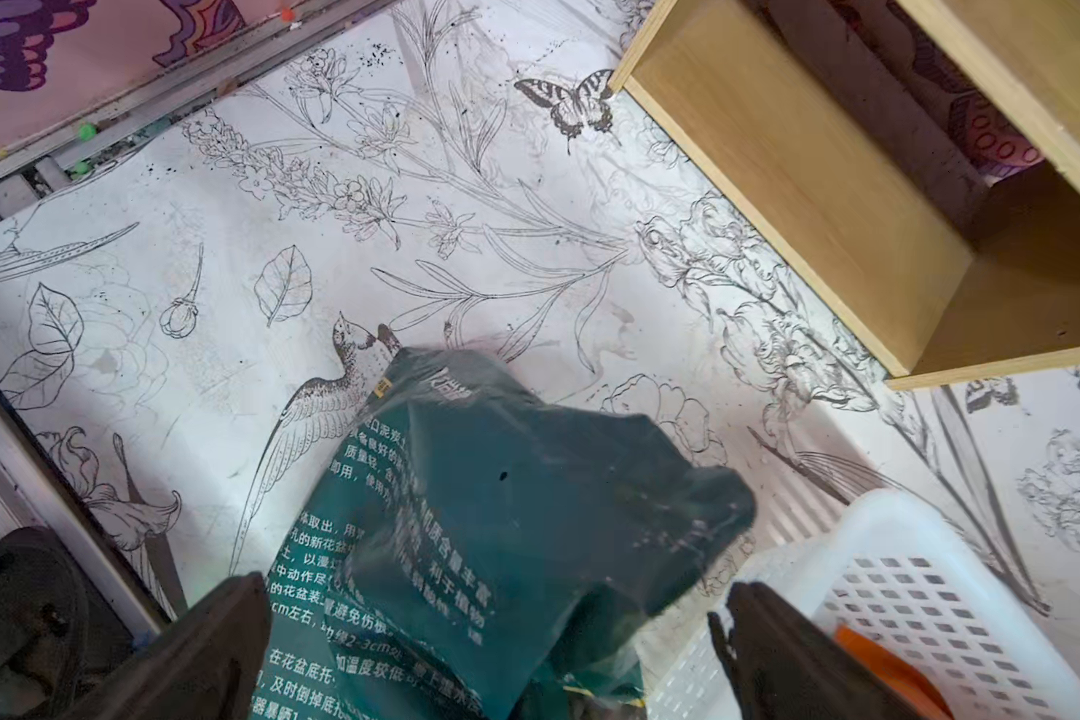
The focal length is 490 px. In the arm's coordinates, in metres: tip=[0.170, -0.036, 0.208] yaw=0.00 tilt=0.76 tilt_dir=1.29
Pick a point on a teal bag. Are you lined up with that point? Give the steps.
Teal bag: pixel (508, 524)
Spot straight below the gripper: (475, 580)
Error right in the image ≈ 0.007 m
Error up in the image ≈ 0.012 m
Image right, in the arm's axes = (cos(yaw), sin(yaw)) = (cos(0.00), sin(0.00)) = (1.000, 0.000)
Image up, in the arm's axes = (-sin(yaw), cos(yaw)) = (0.000, 1.000)
Move = error right · image right + error up · image up = 0.007 · (1.000, 0.000) + 0.012 · (0.000, 1.000) = (0.007, 0.012) m
New position = tip + move = (0.170, -0.036) + (0.007, 0.012) = (0.177, -0.024) m
Length of the move = √(0.007² + 0.012²) = 0.014 m
Lined up (within 0.02 m)? 0.014 < 0.02, so yes
